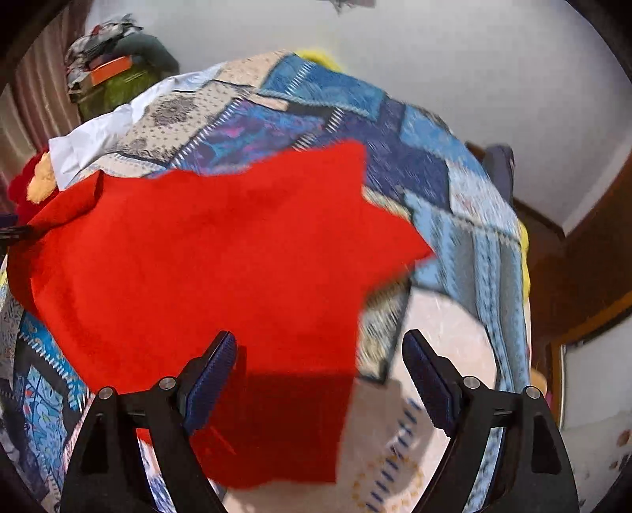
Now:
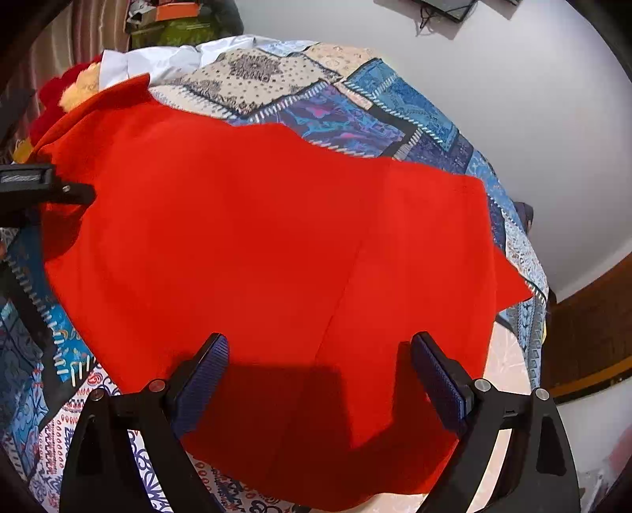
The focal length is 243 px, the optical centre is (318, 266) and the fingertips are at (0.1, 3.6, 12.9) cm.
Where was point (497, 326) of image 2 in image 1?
[419, 296]
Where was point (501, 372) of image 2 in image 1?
[438, 347]
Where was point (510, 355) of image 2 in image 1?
[450, 325]
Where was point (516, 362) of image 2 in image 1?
[460, 332]
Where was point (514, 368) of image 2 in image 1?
[457, 339]
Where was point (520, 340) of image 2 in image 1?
[480, 300]
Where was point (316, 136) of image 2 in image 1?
[226, 159]
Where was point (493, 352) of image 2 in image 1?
[423, 326]
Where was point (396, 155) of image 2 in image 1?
[295, 147]
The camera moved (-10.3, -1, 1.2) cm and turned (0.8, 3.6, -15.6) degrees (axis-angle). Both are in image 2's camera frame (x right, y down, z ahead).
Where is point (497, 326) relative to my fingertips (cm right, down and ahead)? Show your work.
In image 1: (419, 296)
Lens distortion: too large to triangulate
Estimated depth ≈ 17.3 cm
Right of the camera ≈ 16.4 cm
Down from the camera ≈ 5.6 cm
From the fingertips = (right, down, depth) - fingertips = (16.4, 5.6, 17.3) - (0.1, 3.6, 12.9) = (16.3, 2.0, 4.4) cm
Would closing now pinch that exact spot? no
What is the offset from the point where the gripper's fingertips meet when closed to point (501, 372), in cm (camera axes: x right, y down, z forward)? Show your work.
In image 1: (438, 347)
Lens distortion: too large to triangulate
Estimated depth ≈ 15.7 cm
Right of the camera ≈ 16.5 cm
Down from the camera ≈ 9.6 cm
From the fingertips = (right, down, depth) - fingertips = (16.5, 9.6, 15.7) - (0.1, 3.6, 12.9) = (16.4, 6.0, 2.8) cm
Would closing now pinch that exact spot? no
